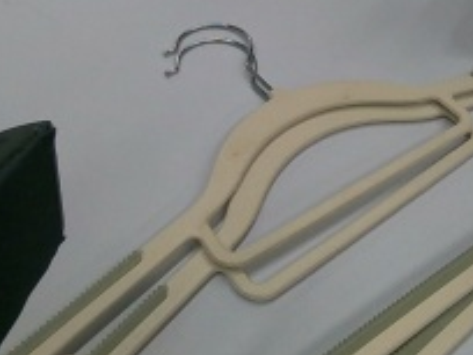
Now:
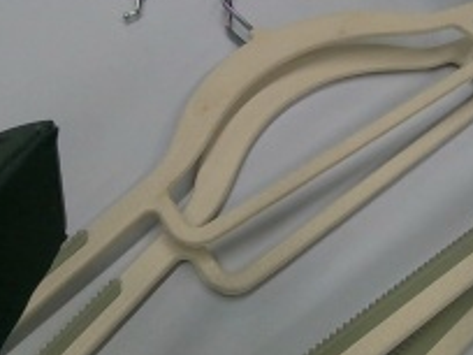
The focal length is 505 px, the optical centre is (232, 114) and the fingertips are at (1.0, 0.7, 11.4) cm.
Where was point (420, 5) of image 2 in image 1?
[415, 79]
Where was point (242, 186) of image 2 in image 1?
[267, 216]
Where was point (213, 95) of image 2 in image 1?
[242, 143]
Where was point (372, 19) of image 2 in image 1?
[371, 88]
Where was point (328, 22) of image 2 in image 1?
[335, 87]
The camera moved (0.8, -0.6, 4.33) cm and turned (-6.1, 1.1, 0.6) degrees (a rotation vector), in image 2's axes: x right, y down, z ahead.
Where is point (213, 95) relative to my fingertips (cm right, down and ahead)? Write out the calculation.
Same point in image 1: (242, 143)
Lens distortion: small, but the parallax is too slight for a reliable depth
Depth ≈ 20.9 cm
Right of the camera = (x - centre x) * depth / focal length = (213 - 232) * 20.9 / 505 = -0.8 cm
Down from the camera = (y - centre y) * depth / focal length = (95 - 114) * 20.9 / 505 = -0.8 cm
From the fingertips = (right, down, depth) - fingertips = (-0.8, -0.8, 20.9) - (1.0, 0.7, 11.4) = (-1.8, -1.5, 9.5) cm
If I closed now, would that point be between the fingertips? no
